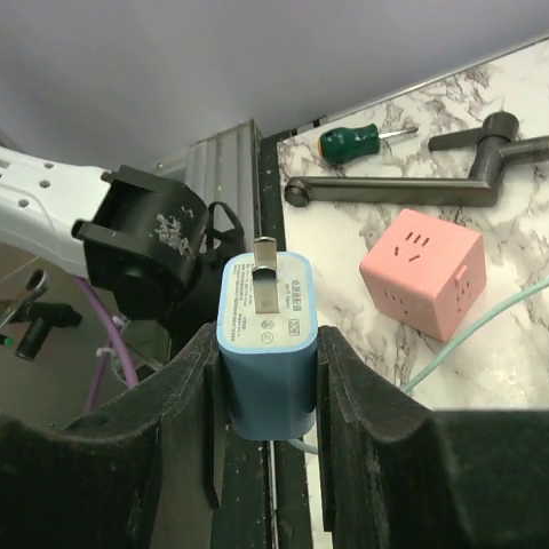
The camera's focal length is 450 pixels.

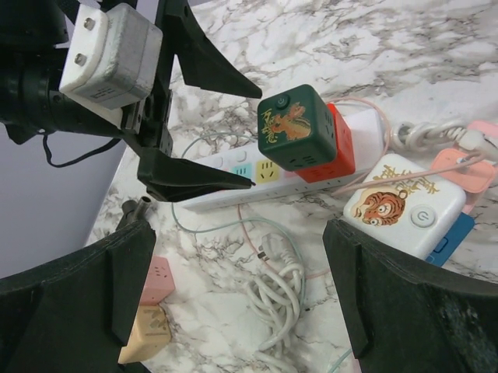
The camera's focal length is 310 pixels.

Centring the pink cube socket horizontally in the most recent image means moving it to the right.
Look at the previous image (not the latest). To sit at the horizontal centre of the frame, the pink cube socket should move left.
